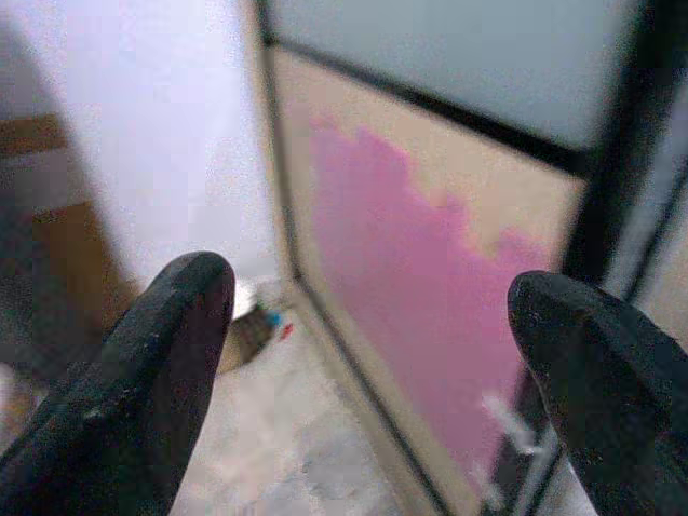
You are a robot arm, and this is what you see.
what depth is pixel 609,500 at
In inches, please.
2.7
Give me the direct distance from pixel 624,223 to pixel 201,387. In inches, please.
11.5
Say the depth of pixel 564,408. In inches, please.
3.1
